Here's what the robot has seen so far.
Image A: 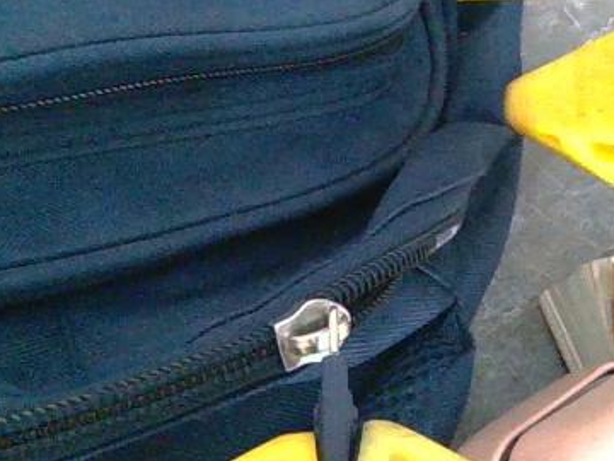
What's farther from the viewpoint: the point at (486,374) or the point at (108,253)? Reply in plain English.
Of the point at (486,374) and the point at (108,253), the camera is farther from the point at (486,374).

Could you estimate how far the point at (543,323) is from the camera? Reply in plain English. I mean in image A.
In camera coordinates, the point at (543,323) has a depth of 20.8 cm.

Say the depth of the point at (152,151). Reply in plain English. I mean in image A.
Along the camera's viewing axis, the point at (152,151) is 14.8 cm out.

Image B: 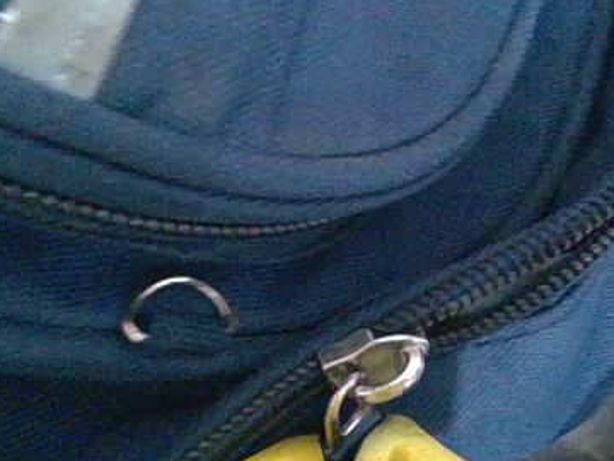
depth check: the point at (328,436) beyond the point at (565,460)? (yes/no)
No.

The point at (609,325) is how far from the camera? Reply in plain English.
From where the picture was taken, the point at (609,325) is about 10.0 cm away.

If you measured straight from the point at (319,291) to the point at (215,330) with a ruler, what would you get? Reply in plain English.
Between the point at (319,291) and the point at (215,330), the distance is 1.5 cm.

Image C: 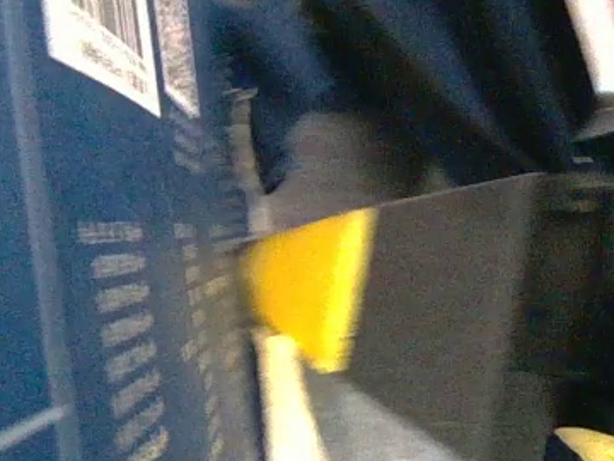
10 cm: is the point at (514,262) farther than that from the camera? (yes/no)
Yes.

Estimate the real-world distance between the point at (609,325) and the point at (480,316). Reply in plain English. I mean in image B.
A string stretched from the point at (609,325) to the point at (480,316) would measure 2.9 cm.

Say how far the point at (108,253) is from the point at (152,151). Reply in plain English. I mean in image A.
As the crow flies, the point at (108,253) to the point at (152,151) is 2.4 cm.

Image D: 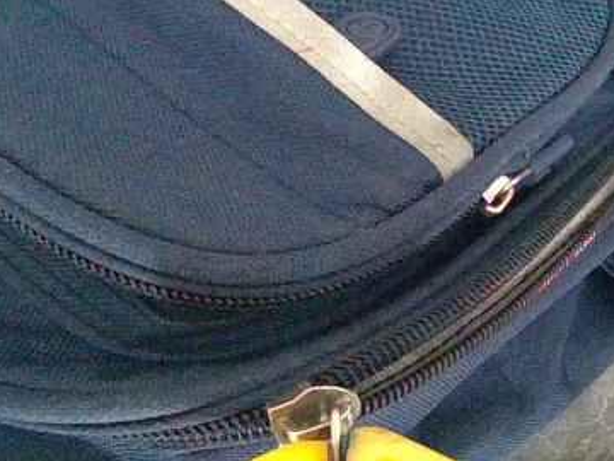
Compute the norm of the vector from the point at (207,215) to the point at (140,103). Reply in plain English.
Between the point at (207,215) and the point at (140,103), the distance is 2.3 cm.

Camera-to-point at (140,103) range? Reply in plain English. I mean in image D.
The point at (140,103) appears at a camera distance of 11.1 cm.

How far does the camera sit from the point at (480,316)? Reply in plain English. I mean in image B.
Measured from the camera, the point at (480,316) is 8.4 cm away.

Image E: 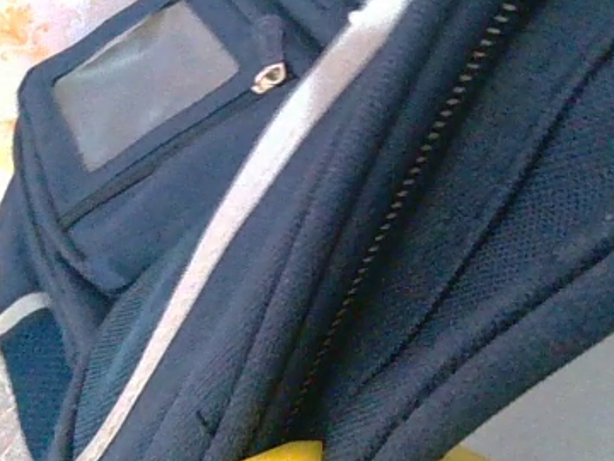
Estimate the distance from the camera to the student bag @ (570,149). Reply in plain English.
The estimated depth of the student bag @ (570,149) from the camera is 6.6 cm.

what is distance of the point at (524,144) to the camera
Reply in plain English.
The camera is separated from the point at (524,144) by 6.8 cm.

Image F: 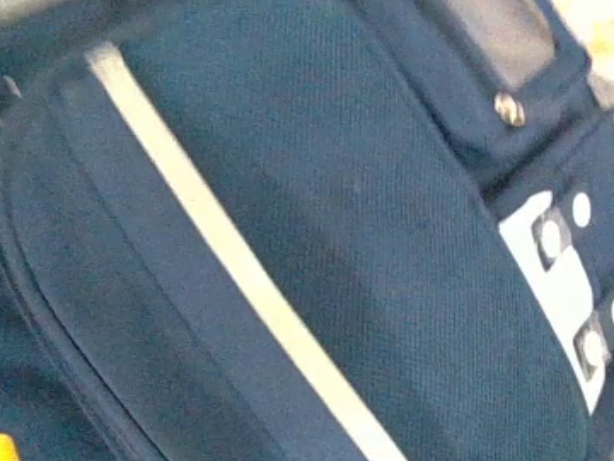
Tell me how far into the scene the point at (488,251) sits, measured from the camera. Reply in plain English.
The point at (488,251) has a depth from the camera of 26.6 cm.

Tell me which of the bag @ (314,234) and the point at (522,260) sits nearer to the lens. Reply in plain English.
Of the bag @ (314,234) and the point at (522,260), the shallower in depth is the bag @ (314,234).

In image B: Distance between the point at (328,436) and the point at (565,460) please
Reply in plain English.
A straight line from the point at (328,436) to the point at (565,460) would be 9.1 cm long.

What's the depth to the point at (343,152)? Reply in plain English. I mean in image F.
The point at (343,152) has a depth from the camera of 24.1 cm.

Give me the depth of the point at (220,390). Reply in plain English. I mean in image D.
The distance from the camera to the point at (220,390) is 10.6 cm.

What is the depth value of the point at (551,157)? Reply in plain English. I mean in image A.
The camera is separated from the point at (551,157) by 23.8 cm.

